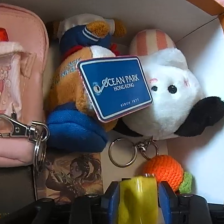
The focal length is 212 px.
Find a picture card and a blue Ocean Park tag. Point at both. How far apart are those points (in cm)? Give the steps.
Picture card: pixel (73, 173), depth ≈ 15.7 cm
Blue Ocean Park tag: pixel (114, 87), depth ≈ 12.9 cm
Difference across the image ≈ 7.0 cm
Depth difference = 15.7 - 12.9 = 2.8 cm
Straight-line distance = sqrt(difference across the image^2 + depth difference^2) = sqrt(7.0^2 + 2.8^2) = 7.5 cm
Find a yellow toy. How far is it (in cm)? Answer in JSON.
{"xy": [137, 207], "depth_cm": 13.3}
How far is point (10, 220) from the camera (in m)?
0.070
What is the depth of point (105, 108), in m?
0.119
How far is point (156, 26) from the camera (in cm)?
19.6
